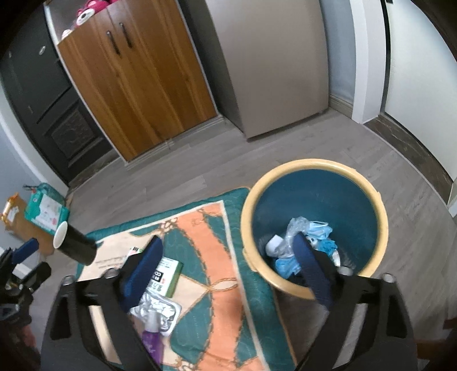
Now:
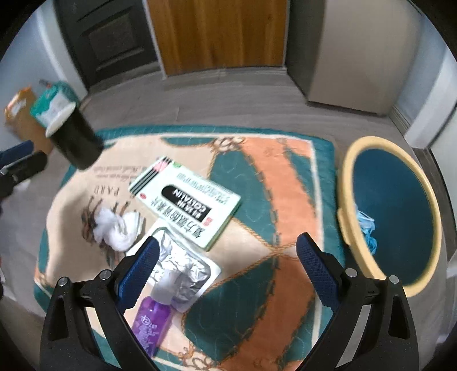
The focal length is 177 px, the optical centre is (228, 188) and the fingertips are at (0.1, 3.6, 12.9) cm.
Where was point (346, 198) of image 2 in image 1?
[244, 240]
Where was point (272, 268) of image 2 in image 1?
[210, 299]
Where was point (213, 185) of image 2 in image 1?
[163, 258]
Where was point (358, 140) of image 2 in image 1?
[258, 182]
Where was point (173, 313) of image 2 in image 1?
[162, 338]
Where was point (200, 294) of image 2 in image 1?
[174, 324]
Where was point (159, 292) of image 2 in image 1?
[150, 326]
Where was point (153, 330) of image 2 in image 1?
[151, 348]
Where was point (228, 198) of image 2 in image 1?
[171, 264]
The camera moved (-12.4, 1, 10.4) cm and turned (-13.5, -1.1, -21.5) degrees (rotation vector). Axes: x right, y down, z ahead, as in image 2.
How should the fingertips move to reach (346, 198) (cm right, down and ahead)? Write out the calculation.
Same point in image 1: (244, 240)
Lens distortion: too large to triangulate
Estimated depth ≈ 16.7 cm
Right of the camera ≈ 13.3 cm
Down from the camera ≈ 1.1 cm
Offset = (right, down, depth) − fingertips = (13.3, 1.1, 16.7) − (0.1, 3.6, 12.9) = (13.2, -2.5, 3.8) cm
Between the fingers? no
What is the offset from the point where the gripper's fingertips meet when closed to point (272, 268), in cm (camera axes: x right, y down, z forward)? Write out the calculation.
Same point in image 1: (210, 299)
Lens distortion: too large to triangulate
Estimated depth ≈ 17.0 cm
Right of the camera ≈ 4.7 cm
Down from the camera ≈ 8.5 cm
Offset = (right, down, depth) − fingertips = (4.7, 8.5, 17.0) − (0.1, 3.6, 12.9) = (4.6, 4.9, 4.1) cm
Between the fingers? no
